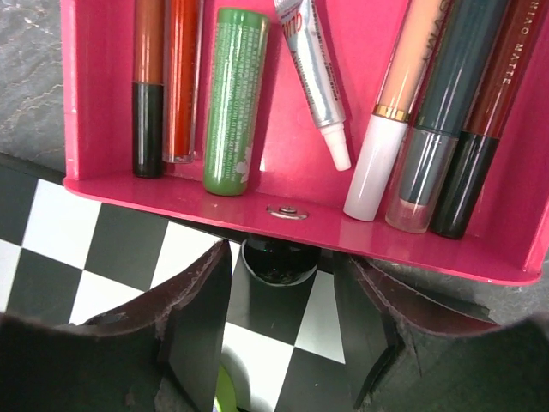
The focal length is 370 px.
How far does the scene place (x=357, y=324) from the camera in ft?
0.32

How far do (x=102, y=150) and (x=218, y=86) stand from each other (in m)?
0.06

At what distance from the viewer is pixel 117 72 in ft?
0.49

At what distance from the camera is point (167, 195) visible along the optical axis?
14.2 centimetres

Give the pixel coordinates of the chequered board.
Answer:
(18, 223)

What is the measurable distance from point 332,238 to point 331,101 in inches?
2.00

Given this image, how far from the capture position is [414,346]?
5.5 centimetres

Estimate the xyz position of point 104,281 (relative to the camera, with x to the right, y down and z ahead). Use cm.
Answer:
(-8.1, 3.6, 17.8)

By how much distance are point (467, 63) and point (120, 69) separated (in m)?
0.13

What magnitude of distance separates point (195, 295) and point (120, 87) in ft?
0.34

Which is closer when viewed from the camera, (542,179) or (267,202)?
(542,179)

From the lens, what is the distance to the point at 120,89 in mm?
155

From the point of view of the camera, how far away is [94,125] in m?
0.15

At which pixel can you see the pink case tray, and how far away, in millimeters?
(181, 196), 142 millimeters

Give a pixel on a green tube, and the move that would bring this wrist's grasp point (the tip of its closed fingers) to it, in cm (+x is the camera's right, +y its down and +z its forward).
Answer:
(235, 99), offset (-1.7, -5.7, -1.2)

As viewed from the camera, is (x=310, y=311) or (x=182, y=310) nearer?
(x=182, y=310)

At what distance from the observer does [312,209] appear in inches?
5.82

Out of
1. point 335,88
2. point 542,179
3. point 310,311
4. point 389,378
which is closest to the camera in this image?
point 389,378

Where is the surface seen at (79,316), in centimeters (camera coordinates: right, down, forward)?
(-9.4, 5.3, 18.0)

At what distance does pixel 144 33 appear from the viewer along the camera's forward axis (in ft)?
0.47
